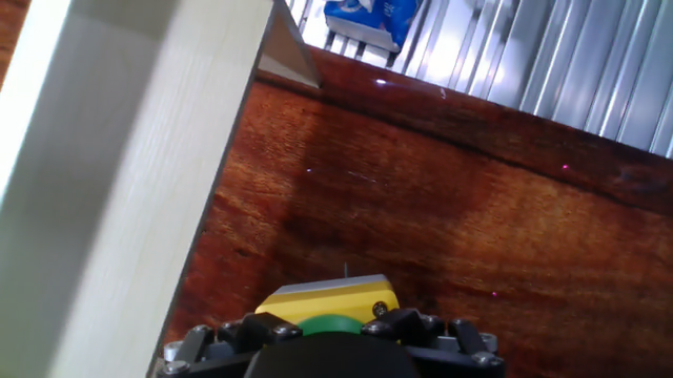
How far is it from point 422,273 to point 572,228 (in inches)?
7.18

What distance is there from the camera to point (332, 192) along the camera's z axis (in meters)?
0.579

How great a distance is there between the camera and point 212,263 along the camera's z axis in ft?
1.923

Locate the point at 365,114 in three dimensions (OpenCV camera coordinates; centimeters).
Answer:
(3.1, -8.5, 57.9)

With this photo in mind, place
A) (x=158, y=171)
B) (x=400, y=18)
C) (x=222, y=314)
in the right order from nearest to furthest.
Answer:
(x=158, y=171), (x=400, y=18), (x=222, y=314)

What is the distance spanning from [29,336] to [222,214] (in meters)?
0.276

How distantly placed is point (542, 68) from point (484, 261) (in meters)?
0.241

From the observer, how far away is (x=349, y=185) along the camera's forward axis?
0.577m

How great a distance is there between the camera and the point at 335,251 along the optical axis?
22.69 inches

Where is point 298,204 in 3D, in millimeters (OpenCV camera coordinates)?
(-51, 24, 581)

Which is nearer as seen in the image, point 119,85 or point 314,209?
point 119,85

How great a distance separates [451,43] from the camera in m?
0.576

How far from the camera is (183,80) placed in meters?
0.327

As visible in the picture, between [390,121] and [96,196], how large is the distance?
1.142ft

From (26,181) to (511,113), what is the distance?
0.490 metres

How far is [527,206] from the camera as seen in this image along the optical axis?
562 millimetres

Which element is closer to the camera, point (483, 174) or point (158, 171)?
point (158, 171)

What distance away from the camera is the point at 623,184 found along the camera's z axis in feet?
1.823

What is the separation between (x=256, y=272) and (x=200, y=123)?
298mm

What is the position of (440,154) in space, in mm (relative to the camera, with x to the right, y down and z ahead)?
(121, -36, 571)

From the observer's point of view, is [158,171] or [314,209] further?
[314,209]

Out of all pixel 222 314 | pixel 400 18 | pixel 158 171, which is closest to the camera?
pixel 158 171

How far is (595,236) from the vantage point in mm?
556
